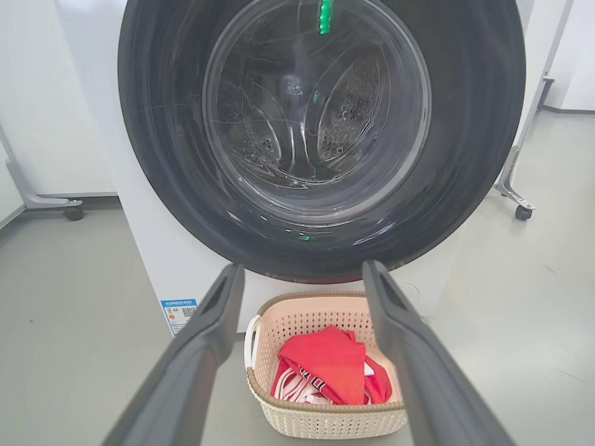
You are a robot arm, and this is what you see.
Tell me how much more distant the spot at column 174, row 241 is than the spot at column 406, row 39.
14.1 cm
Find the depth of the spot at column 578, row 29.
230.3 cm
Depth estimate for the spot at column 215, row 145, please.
42.6 cm
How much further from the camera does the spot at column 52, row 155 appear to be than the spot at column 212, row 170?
47.0 cm
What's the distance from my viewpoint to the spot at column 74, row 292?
74.9 cm
